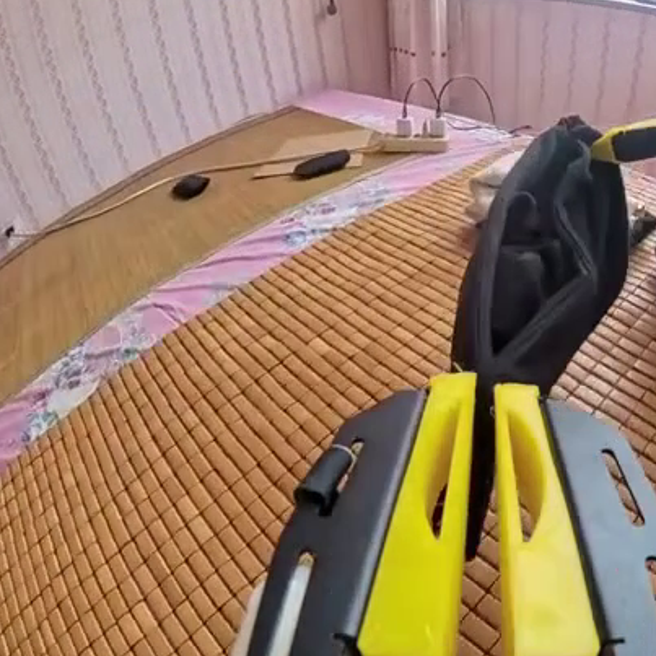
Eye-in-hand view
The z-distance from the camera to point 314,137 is 1.56m.
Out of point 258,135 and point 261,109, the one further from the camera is point 261,109.
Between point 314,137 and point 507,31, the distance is 0.97m.
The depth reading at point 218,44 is 1.76m.
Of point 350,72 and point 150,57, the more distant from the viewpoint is point 350,72.
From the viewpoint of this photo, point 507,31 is 1.64m away.
